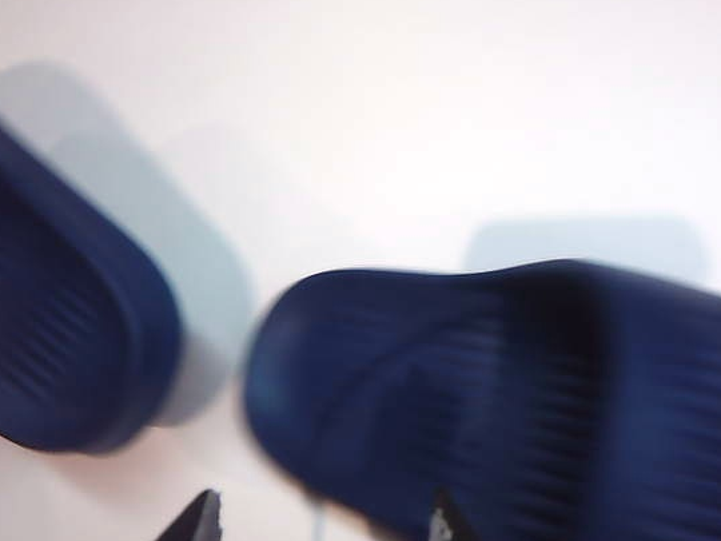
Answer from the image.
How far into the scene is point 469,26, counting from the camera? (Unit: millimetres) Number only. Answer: 275
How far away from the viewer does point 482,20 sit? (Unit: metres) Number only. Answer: 0.272
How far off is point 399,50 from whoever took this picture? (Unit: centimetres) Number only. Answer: 28.9
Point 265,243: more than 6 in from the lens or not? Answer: yes
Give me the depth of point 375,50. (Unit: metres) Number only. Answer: 0.295
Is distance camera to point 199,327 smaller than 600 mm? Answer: yes
